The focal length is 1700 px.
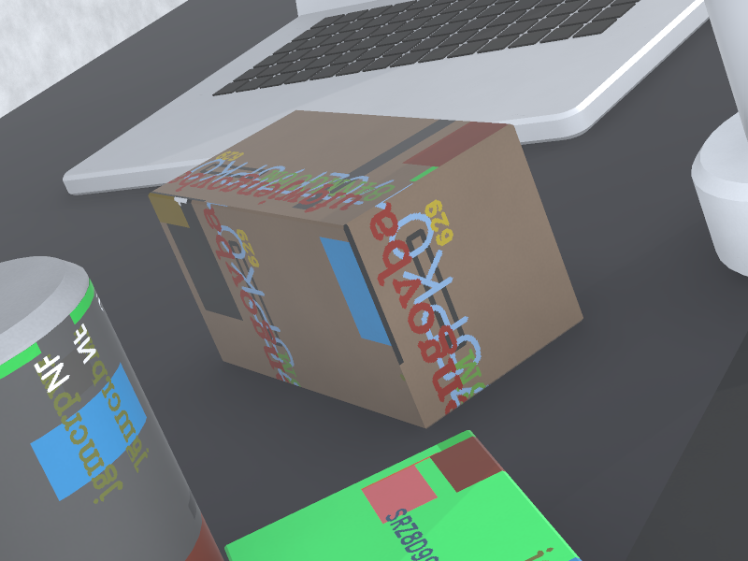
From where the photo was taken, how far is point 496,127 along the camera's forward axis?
1.720 feet

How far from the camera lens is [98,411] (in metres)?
0.405

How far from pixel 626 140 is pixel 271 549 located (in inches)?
12.34

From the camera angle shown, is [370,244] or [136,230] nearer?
[370,244]

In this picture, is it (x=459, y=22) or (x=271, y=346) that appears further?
(x=459, y=22)

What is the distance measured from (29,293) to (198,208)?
0.166 meters

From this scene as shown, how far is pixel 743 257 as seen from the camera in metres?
0.520

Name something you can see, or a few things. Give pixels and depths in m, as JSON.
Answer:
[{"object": "box", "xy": [372, 257], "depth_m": 0.500}]

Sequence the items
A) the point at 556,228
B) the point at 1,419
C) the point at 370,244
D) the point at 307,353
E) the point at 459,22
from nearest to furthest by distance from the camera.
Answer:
the point at 1,419, the point at 370,244, the point at 307,353, the point at 556,228, the point at 459,22

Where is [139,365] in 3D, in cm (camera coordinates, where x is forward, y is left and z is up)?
(65.8, 9.1, -3.3)

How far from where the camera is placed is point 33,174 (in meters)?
1.007

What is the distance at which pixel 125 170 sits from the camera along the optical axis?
35.00 inches

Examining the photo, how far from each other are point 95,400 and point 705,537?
151 mm

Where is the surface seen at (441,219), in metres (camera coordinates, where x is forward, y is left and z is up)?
(0.512, -0.020, 0.018)

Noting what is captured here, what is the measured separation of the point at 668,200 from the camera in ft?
2.007

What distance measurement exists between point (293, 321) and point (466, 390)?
0.220 ft

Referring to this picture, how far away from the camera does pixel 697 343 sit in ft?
1.655

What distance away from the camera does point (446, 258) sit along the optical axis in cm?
51.5
